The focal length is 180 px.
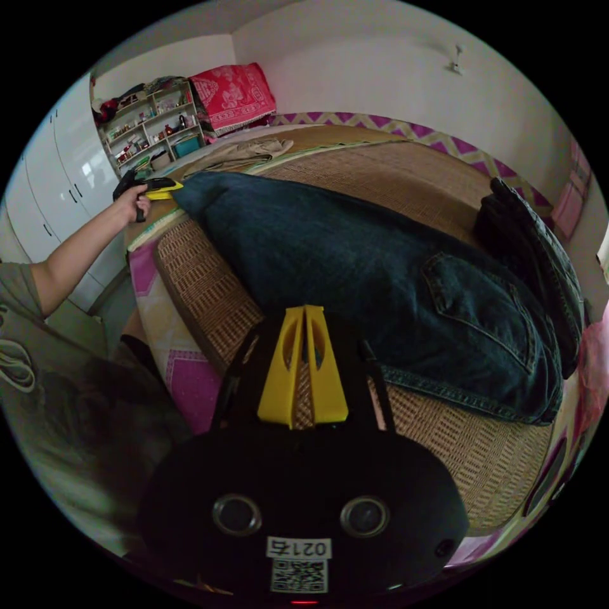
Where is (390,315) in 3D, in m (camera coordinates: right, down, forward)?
(0.124, 0.011, 0.248)

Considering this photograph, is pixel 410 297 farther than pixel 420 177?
No

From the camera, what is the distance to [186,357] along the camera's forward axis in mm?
274

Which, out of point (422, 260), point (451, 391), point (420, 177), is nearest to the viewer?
point (451, 391)

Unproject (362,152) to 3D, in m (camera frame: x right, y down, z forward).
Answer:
(0.292, -0.803, 0.693)

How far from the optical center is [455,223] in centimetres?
38.5

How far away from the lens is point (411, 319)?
0.238 metres

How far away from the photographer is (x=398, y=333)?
237 mm

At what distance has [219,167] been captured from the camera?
1.985 ft

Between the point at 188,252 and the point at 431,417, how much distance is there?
610 millimetres

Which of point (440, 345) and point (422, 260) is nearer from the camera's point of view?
point (440, 345)

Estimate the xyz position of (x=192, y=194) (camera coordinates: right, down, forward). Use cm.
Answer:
(-42.7, -42.7, 51.5)

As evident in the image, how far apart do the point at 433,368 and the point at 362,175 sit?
62.6cm

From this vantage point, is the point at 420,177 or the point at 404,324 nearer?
the point at 404,324

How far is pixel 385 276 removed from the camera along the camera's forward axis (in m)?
0.280

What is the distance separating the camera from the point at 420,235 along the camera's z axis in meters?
0.331

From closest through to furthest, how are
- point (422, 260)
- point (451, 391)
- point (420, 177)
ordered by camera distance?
point (451, 391)
point (422, 260)
point (420, 177)

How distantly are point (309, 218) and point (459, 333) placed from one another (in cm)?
35.9

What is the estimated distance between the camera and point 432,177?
1.821 feet

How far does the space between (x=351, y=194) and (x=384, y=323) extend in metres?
0.390

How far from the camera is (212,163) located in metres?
0.617

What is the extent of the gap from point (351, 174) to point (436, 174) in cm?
51.6
